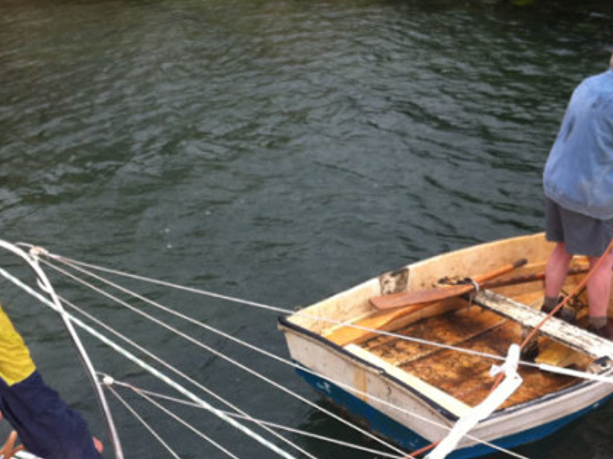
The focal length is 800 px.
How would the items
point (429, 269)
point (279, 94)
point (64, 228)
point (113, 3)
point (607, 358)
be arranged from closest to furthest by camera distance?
1. point (607, 358)
2. point (429, 269)
3. point (64, 228)
4. point (279, 94)
5. point (113, 3)

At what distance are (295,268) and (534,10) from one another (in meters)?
11.7

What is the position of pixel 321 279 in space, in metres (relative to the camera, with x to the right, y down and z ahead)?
(0.16, 0.53, 8.31)

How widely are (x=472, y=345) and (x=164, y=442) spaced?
254 cm

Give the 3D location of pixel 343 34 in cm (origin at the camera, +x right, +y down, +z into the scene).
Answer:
(75, -394, 1626)

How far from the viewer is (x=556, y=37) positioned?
15858 millimetres

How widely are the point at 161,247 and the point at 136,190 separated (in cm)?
154

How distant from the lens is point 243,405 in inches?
257

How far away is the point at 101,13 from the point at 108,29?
4.30 feet

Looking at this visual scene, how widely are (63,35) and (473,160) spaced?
933 cm

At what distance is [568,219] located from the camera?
20.1ft

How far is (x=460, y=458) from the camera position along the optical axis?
18.3 feet

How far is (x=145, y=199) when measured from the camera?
32.4 feet

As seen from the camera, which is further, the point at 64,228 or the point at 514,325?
the point at 64,228

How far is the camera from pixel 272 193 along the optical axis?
10.1m

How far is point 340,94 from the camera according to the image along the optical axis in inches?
521

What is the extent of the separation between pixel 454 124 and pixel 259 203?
12.5 ft

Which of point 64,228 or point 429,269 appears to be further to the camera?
point 64,228

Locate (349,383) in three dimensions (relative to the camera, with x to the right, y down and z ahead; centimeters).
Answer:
(30, 109, 560)

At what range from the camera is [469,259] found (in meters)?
7.13

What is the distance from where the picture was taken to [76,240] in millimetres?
8987

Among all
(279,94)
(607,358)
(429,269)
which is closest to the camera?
(607,358)

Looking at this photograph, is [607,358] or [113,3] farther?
[113,3]
